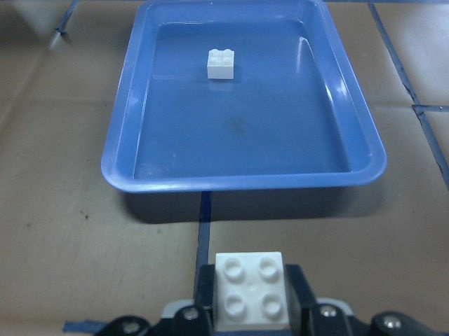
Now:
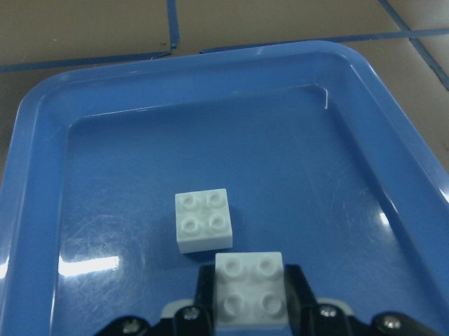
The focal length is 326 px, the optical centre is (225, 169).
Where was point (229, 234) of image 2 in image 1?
[232, 67]
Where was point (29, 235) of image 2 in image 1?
[141, 58]
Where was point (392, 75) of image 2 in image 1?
[347, 20]
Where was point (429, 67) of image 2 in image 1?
[373, 18]
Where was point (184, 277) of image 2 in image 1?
[208, 86]
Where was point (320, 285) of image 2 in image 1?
[271, 95]
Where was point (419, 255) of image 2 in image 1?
[324, 91]
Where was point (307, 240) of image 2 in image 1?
[270, 80]
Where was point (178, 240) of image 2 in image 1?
[208, 66]
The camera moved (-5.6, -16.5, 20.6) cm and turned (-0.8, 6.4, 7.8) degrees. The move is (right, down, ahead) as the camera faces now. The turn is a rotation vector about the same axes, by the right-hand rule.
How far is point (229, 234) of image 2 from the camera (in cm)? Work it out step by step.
In image 1: (232, 67)
Lens distortion: small
Without the rotation = (232, 67) rotated by (0.8, -6.4, -7.8) degrees = (181, 64)
Parallax in y = 64 - 234 = -170 px
Pixels from centre = 64 - 169 = -105 px
Depth = (focal length * move down - pixels from centre * move ahead) / parallax = (326 * (-16.5) - (-105) * 20.6) / (-170) = (-5379 - (-2163)) / (-170) = -3216 / (-170) = 18.9 cm
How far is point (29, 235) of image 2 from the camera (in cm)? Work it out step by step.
In image 1: (141, 58)
Lens distortion: small
Without the rotation = (141, 58) rotated by (0.8, -6.4, -7.8) degrees = (85, 64)
Parallax in y = 64 - 235 = -171 px
Pixels from centre = 64 - 169 = -105 px
Depth = (focal length * move down - pixels from centre * move ahead) / parallax = (326 * (-16.5) - (-105) * 20.6) / (-171) = (-5379 - (-2163)) / (-171) = -3216 / (-171) = 18.8 cm
